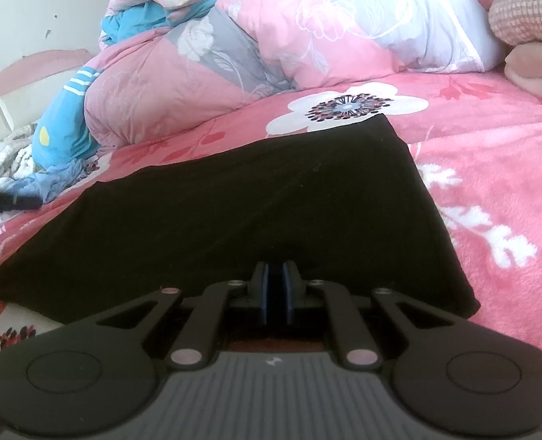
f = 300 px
How far does the camera sit from pixel (191, 97)? Around 55 centimetres.
Is the black garment at (228, 211) farther from the camera than pixel (231, 134)? True or false? False.
how far away is pixel (400, 187) from the camera in this shot Around 18 centimetres.
Which has the larger depth value, pixel (498, 203) or pixel (407, 138)? Pixel (407, 138).
how far is the pink floral bedsheet at (508, 195) from the black garment at (228, 211) in real life Around 20 centimetres.
Give the 3D distance separating pixel (377, 259) and pixel (407, 138). Around 20 centimetres.
Can you tell how far the pink floral bedsheet at (508, 195) is from the camera? Around 15 centimetres.
Depth to pixel (31, 117), please. Around 100 centimetres.
